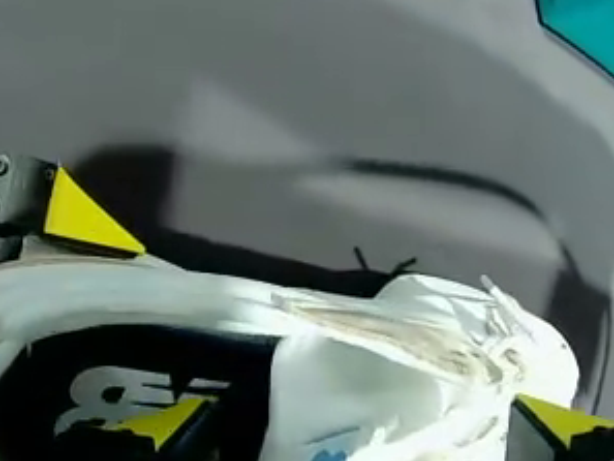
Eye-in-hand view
How far away does point x=60, y=418 sit from the point where this was shot? In cm, please. No need to be exact. Digits only. 11
Tell me how far into the scene point x=567, y=110 sits, measured from the camera. In cm, please. No need to be exact. Digits only. 30
Find out if point x=135, y=242 is farther than 7 cm from the camera
(yes/no) yes
